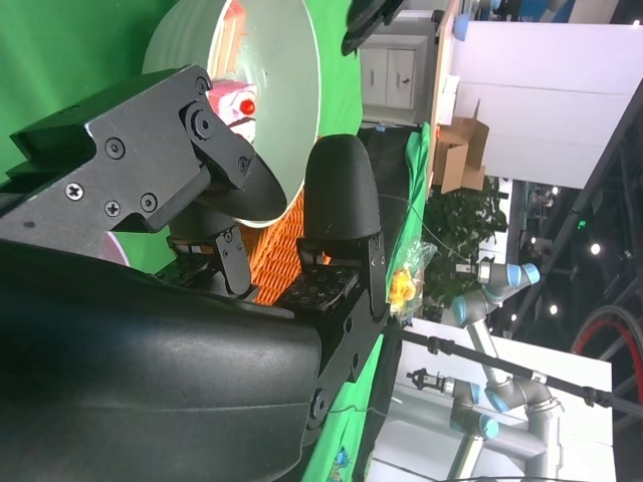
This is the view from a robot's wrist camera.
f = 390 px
Q: Give me the depth of the surface at (526, 197). Give it in feet.
A: 16.2
Q: What's the depth to the surface at (519, 129) in feet?
A: 8.4
Q: Checking: how far is the surface at (384, 106) from the surface at (609, 97) in feet?
A: 4.4
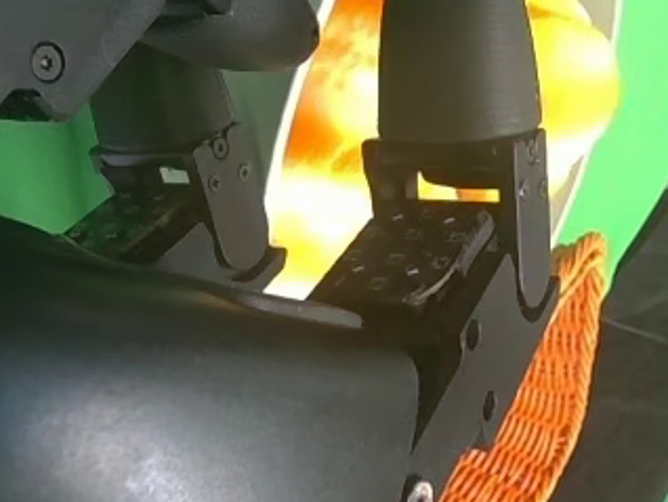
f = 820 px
Q: Give me the depth of the surface at (576, 314). Give it in feet.
A: 1.5
Q: What's the depth to the surface at (519, 494) in feet?
A: 1.7
Q: Checking: how far is the surface at (624, 368) from the surface at (526, 473) in feet?
A: 2.3
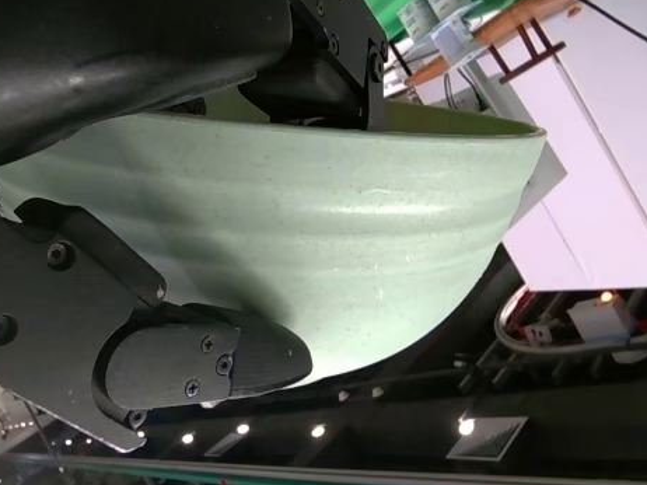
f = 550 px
Q: Give me the depth of the surface at (261, 297). Give it in feet.
A: 0.5
Q: What's the depth to the surface at (245, 360) in feet?
A: 0.4
Q: Checking: how far is the surface at (63, 445) from the surface at (639, 363) in feet?
A: 16.5
